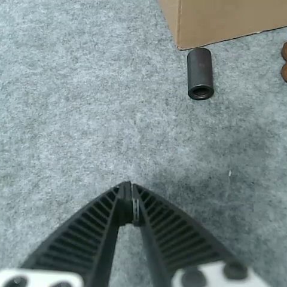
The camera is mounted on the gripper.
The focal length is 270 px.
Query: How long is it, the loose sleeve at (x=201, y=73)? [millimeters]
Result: About 39 mm.
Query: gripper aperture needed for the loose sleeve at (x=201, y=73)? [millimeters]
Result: About 18 mm.
